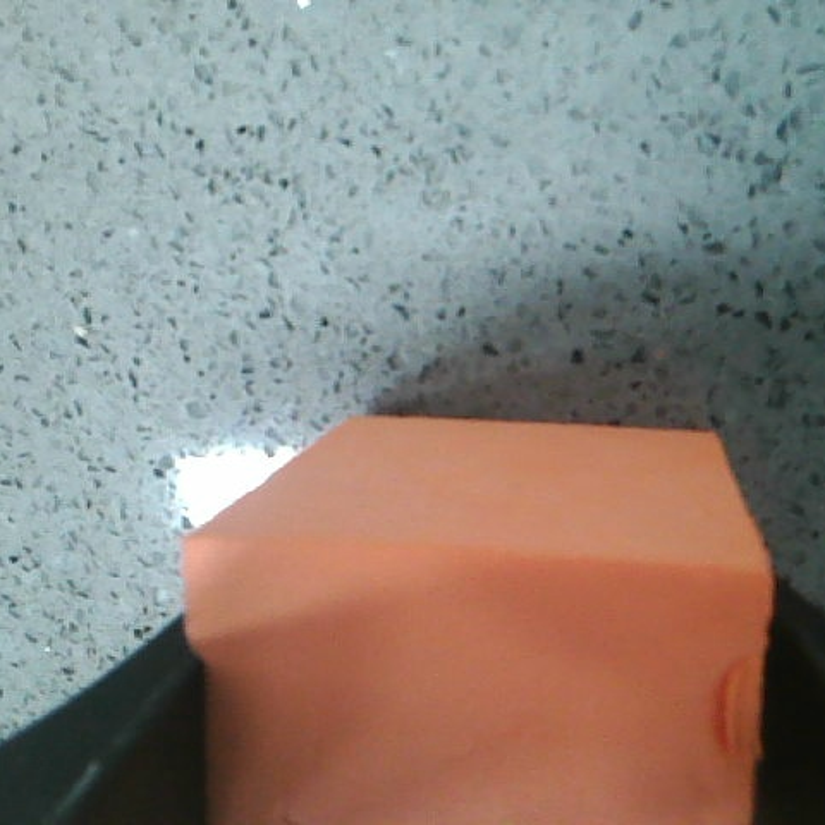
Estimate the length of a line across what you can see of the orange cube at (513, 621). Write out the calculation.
True size ≈ 5.9 cm
Edge pixels: (188, 621), (769, 621)
Size in pixels = 769 - 188 = 581 px
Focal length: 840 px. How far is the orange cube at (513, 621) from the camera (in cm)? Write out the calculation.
Distance = focal length * true size / size in pixels = 840 * 5.9 / 581 = 8.5 cm
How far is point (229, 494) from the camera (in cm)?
15.6
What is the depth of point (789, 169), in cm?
13.0
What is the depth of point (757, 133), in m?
0.130
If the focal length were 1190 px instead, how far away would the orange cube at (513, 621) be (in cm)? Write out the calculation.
Distance = focal length * true size / size in pixels = 1190 * 5.9 / 581 = 12.1 cm
